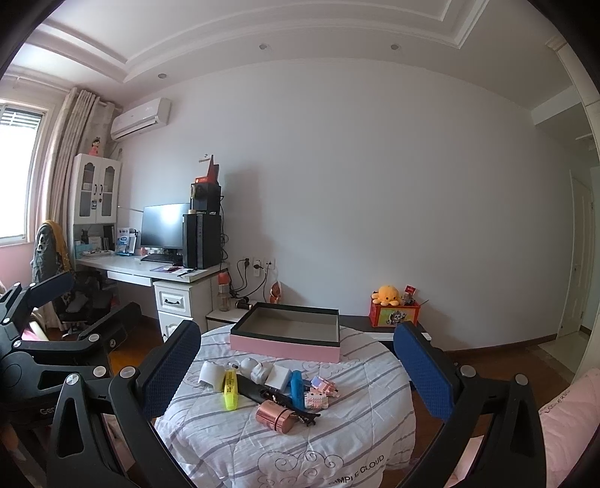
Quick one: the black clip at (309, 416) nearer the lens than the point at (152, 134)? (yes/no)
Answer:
Yes.
